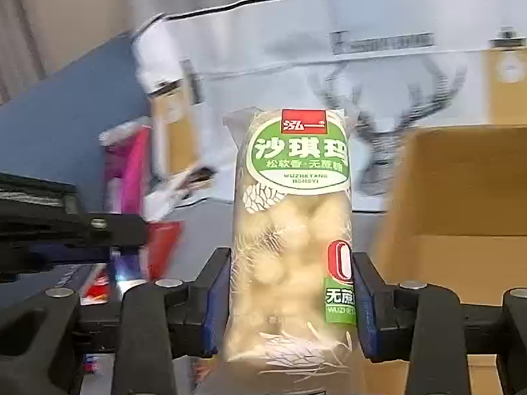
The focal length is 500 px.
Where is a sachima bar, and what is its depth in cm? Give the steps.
Position in the image: (294, 232)
Edges: (232, 250), (349, 253)
Span in the image = sqrt((349 - 232)^2 + (253 - 250)^2) = 117 px
Physical span ≈ 3.1 cm
Distance = focal length * physical span / span in the image = 500 * 3.1 / 117 = 13.2 cm
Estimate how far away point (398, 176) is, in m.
0.322
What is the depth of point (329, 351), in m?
0.111
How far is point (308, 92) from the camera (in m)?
0.636
